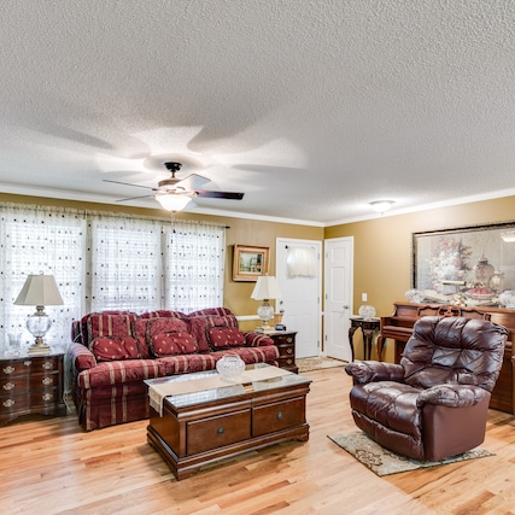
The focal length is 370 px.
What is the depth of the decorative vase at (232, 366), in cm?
320.1
